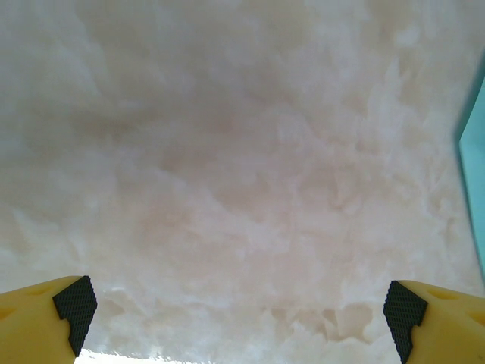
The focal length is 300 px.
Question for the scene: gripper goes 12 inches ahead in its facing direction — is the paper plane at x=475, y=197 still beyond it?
No
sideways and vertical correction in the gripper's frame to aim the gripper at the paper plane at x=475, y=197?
Right: 18.5 centimeters, down: 3.8 centimeters
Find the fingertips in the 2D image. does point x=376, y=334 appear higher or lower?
Lower
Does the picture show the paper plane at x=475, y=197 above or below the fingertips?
Above
